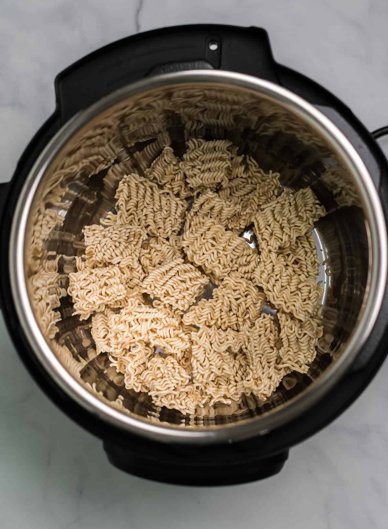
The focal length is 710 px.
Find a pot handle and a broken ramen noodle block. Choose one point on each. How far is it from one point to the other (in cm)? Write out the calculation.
Pot handle: pixel (163, 61), depth ≈ 46.4 cm
Broken ramen noodle block: pixel (229, 306), depth ≈ 53.4 cm
Gap across the image ≈ 16.9 cm
Depth gap = 53.4 - 46.4 = 7.0 cm
Straight-line distance = sqrt(gap across the image^2 + depth gap^2) = sqrt(16.9^2 + 7.0^2) = 18.3 cm
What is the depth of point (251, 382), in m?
0.52
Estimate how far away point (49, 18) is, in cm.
56.2
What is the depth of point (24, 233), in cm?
45.2
